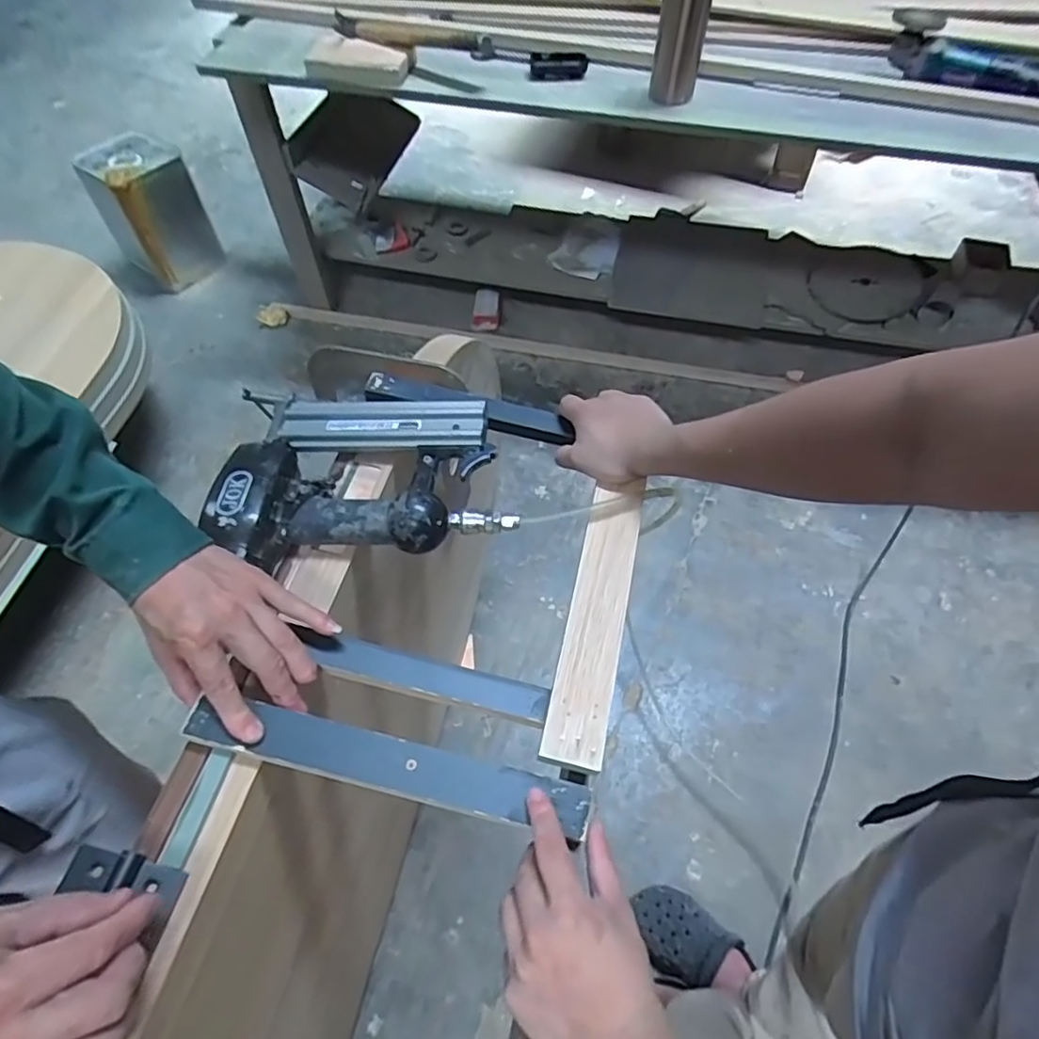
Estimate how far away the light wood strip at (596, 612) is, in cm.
49.7
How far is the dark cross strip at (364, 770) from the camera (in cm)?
44.2
